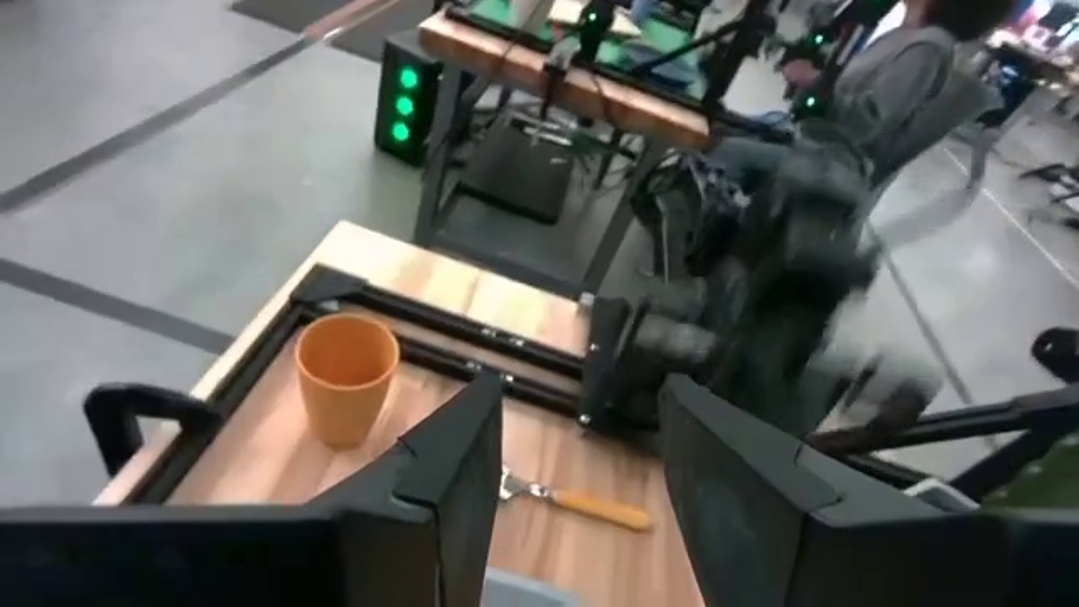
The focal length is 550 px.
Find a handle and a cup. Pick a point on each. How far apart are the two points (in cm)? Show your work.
Handle: at (616, 513), depth ~ 51.5 cm
Cup: at (346, 346), depth ~ 47.2 cm
Offset across the image ~ 28.8 cm
Depth offset = 51.5 - 47.2 = 4.3 cm
Total distance = sqrt(offset across the image**2 + depth offset**2) = sqrt(28.8**2 + 4.3**2) = 29.1 cm
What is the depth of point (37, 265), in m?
1.557
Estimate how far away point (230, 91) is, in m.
2.500
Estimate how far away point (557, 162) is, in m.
2.329
